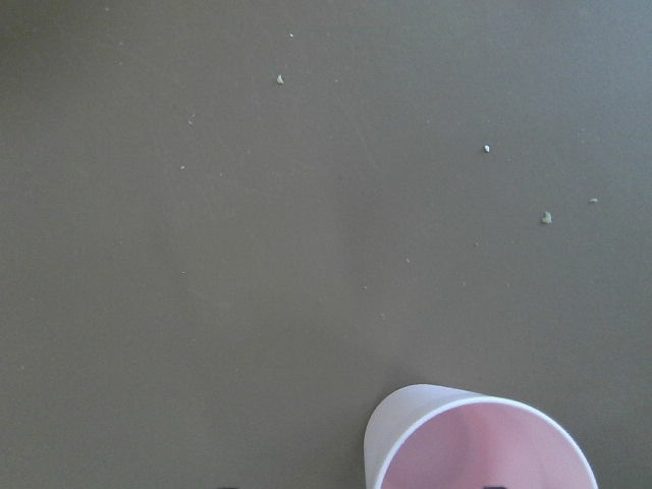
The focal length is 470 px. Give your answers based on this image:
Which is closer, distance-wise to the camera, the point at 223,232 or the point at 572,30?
the point at 223,232

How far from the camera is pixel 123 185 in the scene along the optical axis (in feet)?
0.77

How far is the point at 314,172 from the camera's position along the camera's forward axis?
0.24 meters

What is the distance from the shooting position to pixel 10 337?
22.4 cm

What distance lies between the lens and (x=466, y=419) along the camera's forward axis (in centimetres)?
22.7

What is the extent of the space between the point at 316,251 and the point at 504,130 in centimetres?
11.9

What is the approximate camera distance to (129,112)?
0.24 meters

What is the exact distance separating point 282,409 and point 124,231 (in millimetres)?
116

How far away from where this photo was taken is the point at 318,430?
23.1 centimetres

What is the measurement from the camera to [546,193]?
0.25m

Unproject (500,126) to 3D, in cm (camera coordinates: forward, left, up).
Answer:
(25.1, -9.3, 6.4)

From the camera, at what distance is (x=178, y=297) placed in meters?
0.23

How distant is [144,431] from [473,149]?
0.22 m

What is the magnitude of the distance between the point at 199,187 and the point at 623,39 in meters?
0.25

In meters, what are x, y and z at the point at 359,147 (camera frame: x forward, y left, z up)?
(0.245, -0.017, 0.051)

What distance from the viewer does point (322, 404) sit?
232 mm

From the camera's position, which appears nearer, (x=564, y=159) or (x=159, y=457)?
(x=159, y=457)

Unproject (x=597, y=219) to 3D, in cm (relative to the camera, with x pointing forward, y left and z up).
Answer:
(25.1, -14.4, 1.4)

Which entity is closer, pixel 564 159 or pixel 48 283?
pixel 48 283

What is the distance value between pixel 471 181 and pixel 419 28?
87mm

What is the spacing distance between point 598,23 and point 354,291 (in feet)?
0.66
